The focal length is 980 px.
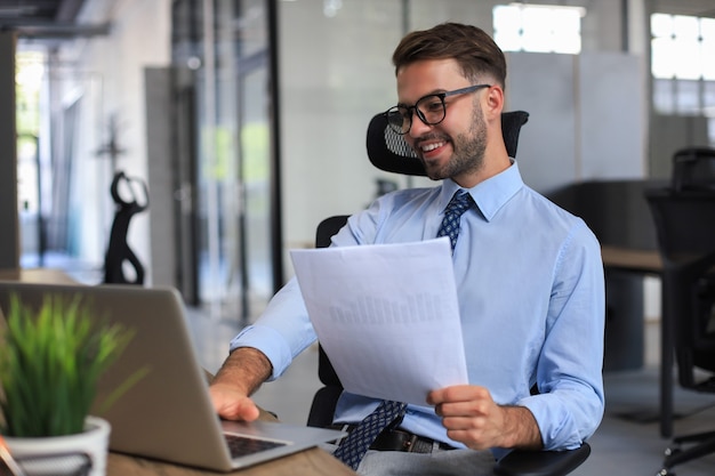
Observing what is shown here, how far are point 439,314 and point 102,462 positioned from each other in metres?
0.49

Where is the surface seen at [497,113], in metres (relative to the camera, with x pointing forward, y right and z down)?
(1.80, 0.26, -0.23)

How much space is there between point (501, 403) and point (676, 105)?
233 inches

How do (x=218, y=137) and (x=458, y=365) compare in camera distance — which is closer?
(x=458, y=365)

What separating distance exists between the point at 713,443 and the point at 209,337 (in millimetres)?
4506

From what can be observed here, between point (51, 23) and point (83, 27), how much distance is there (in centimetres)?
44

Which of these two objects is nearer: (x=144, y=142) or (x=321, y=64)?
(x=321, y=64)

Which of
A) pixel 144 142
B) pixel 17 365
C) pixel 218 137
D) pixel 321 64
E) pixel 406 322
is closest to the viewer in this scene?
pixel 17 365

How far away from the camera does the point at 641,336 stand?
18.7ft

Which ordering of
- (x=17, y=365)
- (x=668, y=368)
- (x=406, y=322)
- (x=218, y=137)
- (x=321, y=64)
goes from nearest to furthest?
1. (x=17, y=365)
2. (x=406, y=322)
3. (x=668, y=368)
4. (x=321, y=64)
5. (x=218, y=137)

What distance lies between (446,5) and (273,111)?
1845mm

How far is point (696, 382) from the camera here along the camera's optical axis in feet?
11.4

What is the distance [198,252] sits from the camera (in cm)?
988

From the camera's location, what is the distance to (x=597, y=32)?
6.75 meters

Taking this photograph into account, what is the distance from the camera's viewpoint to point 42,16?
1495 centimetres

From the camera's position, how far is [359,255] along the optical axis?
1.21m

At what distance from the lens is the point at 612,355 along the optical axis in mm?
5566

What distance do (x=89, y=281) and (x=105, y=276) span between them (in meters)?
8.00

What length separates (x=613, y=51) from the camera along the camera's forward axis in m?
6.50

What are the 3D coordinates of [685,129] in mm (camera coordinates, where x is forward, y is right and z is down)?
(7145, 2392, -790)

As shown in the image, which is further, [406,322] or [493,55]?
[493,55]

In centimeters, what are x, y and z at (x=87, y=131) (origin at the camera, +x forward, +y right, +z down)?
(1405, -387, -152)

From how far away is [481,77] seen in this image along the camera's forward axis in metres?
1.77
